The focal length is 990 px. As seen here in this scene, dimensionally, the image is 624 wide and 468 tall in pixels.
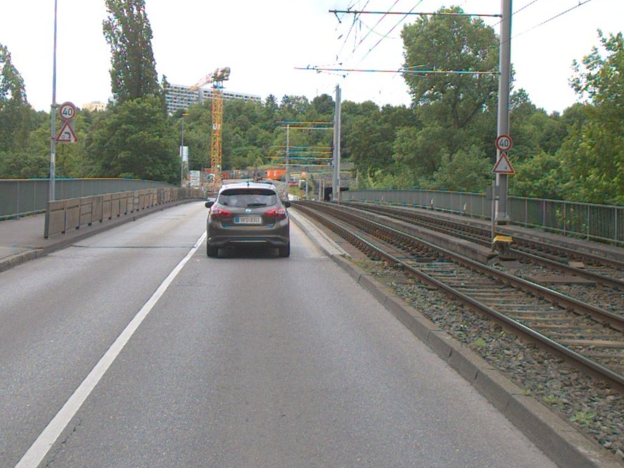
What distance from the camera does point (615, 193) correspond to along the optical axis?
91.3 ft

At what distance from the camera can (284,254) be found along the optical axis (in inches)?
803

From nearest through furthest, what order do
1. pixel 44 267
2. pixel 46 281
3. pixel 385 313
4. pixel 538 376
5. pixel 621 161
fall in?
1. pixel 538 376
2. pixel 385 313
3. pixel 46 281
4. pixel 44 267
5. pixel 621 161

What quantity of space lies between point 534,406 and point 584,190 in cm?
2355

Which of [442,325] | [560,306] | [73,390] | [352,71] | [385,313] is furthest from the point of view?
[352,71]

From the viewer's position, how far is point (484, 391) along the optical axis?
7.74 m

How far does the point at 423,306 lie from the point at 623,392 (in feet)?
13.9

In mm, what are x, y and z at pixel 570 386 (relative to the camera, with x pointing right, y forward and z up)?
(2108, 8252, -1182)

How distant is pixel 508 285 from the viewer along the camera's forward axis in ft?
54.8

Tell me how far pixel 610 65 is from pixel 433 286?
18.6 meters

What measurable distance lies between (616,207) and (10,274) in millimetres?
16430

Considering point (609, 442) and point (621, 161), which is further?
point (621, 161)

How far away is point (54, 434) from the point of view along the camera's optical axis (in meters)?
6.13

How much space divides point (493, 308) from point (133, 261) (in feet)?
26.4

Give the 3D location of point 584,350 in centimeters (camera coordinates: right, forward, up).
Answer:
(284, 1054, -115)

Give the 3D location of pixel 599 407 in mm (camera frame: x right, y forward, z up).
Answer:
(2058, 7258, -1180)

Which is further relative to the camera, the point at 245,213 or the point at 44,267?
the point at 245,213

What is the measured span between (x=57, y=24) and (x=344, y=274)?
2194 cm

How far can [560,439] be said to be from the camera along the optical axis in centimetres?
593

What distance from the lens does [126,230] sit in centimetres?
2999

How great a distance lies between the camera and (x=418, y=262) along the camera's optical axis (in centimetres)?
2040

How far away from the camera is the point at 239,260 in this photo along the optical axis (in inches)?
766

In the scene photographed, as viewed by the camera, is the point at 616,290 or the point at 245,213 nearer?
the point at 616,290
